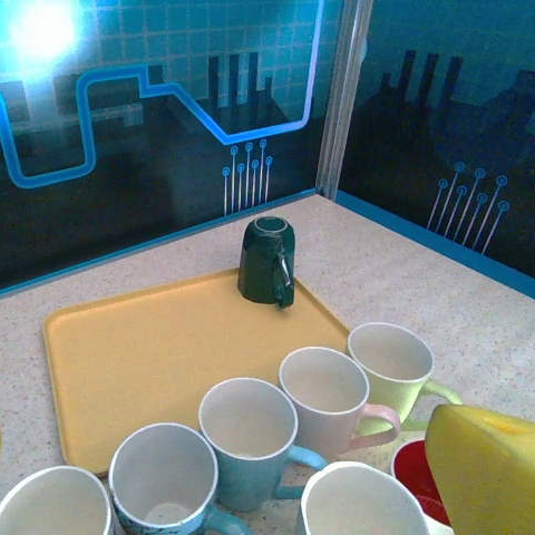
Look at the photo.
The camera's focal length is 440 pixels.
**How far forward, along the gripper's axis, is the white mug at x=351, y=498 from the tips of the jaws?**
14.2 centimetres

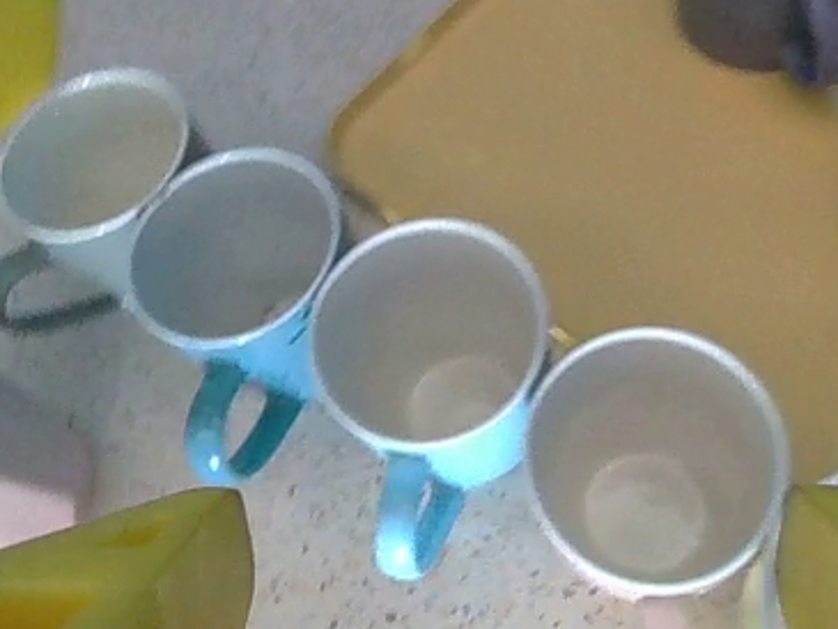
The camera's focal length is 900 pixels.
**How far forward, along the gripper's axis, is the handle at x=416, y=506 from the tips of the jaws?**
14.4 centimetres

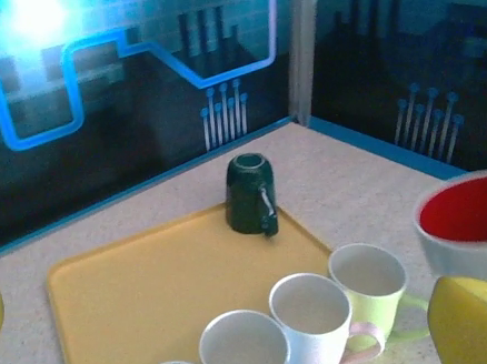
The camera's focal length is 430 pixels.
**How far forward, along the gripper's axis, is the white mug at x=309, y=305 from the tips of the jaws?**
27.6 centimetres

